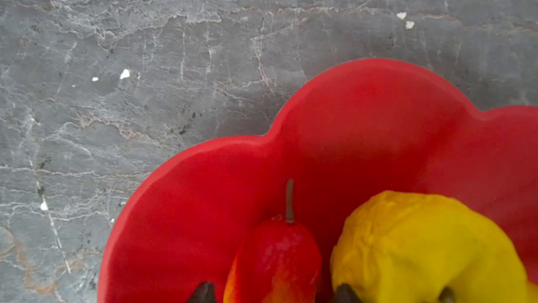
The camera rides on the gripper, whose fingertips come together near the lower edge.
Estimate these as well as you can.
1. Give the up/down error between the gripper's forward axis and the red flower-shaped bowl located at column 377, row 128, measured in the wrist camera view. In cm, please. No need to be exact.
up: 4
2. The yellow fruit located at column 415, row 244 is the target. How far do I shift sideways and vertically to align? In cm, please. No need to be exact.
right: 5 / up: 2
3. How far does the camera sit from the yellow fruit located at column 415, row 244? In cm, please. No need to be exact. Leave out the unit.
9
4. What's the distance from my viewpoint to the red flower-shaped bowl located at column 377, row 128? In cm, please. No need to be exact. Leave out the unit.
12
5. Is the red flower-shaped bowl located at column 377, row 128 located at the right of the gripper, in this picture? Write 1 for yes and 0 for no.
1
